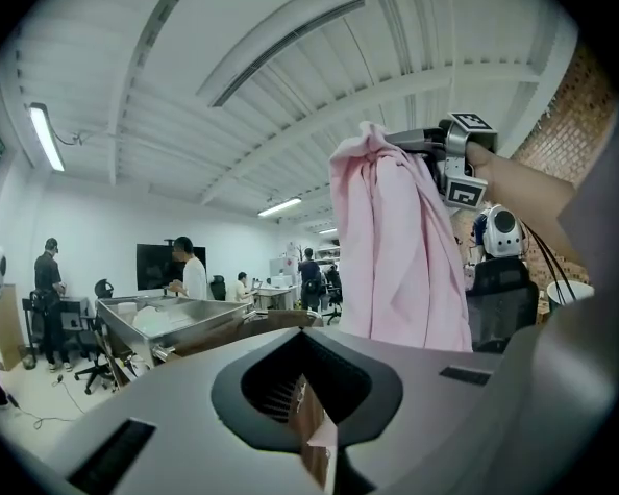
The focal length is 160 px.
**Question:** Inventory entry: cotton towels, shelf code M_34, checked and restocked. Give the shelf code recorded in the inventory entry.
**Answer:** M_34

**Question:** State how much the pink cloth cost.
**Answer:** The photo can't show what the pink cloth cost, so I can't tell.

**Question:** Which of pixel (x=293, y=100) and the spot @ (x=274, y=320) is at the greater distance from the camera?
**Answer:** That would be pixel (x=293, y=100).

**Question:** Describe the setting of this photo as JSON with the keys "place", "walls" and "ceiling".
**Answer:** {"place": "indoor workshop or lab", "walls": "mostly white, with some brick", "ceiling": "white, with beams and strip lights"}

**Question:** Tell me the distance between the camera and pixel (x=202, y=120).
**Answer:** The camera is 1.28m from pixel (x=202, y=120).

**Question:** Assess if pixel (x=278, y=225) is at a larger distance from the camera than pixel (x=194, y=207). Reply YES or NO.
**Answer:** YES

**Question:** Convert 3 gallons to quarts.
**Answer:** 12 quarts

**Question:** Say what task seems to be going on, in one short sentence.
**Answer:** Someone seems to be using a hand-held gripper to lift a pink cloth.

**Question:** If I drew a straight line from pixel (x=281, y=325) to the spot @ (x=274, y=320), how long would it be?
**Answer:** It comes to 0.04m.

